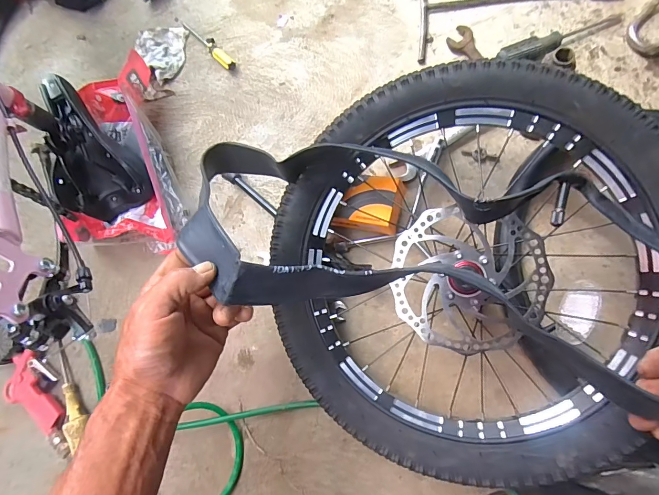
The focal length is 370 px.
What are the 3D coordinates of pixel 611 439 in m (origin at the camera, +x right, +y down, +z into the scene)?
(0.272, 0.185, 0.356)

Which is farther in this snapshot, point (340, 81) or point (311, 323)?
point (340, 81)

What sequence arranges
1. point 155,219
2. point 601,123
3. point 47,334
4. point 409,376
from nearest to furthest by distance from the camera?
point 47,334 < point 601,123 < point 409,376 < point 155,219

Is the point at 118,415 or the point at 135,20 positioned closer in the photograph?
the point at 118,415

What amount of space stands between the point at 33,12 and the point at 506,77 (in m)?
0.97

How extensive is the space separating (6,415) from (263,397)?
1.392ft

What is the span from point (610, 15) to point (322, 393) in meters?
0.68

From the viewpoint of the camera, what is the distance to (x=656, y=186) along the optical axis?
1.147ft

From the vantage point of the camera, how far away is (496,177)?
20.24 inches

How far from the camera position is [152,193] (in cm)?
56.3

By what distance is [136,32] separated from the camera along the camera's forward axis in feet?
2.31

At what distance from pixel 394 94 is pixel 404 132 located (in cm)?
4.2

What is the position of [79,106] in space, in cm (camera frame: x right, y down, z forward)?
(-40.8, -23.0, 60.1)

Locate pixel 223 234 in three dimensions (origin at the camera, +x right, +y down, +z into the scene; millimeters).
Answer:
(-90, -11, 312)

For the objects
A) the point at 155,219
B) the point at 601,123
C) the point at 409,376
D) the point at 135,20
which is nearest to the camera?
the point at 601,123

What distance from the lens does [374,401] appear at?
16.81 inches

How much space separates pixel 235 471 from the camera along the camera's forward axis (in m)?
0.48

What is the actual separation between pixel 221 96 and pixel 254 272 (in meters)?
0.45

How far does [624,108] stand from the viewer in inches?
13.75

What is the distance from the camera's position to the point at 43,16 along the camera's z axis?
775 mm

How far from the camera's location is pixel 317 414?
0.49 m

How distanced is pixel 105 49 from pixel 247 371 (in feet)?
2.20

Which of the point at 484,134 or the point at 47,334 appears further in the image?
the point at 484,134
